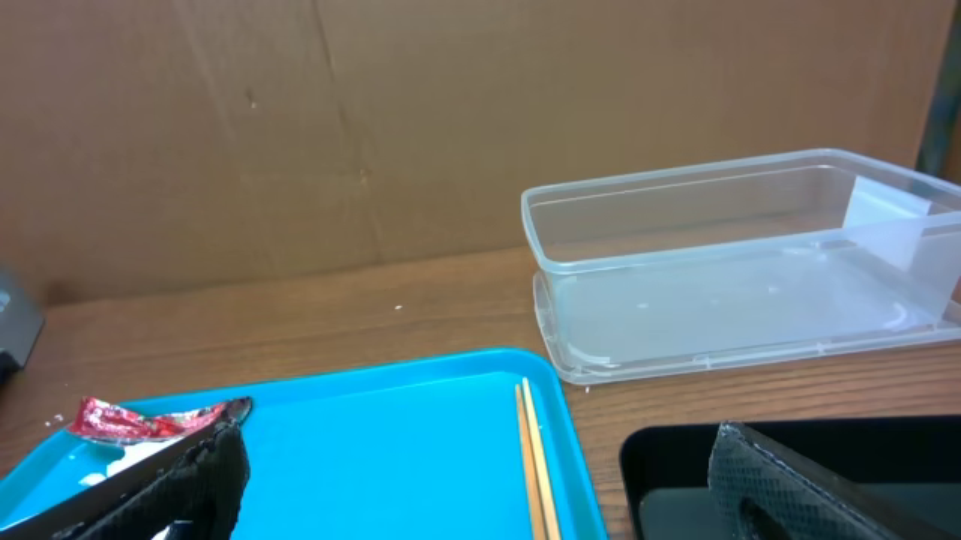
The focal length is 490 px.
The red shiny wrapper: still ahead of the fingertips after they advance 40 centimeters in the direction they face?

Nope

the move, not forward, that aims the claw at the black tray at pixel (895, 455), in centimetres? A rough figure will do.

Right 22 centimeters and down 13 centimeters

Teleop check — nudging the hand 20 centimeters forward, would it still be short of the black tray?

Nope

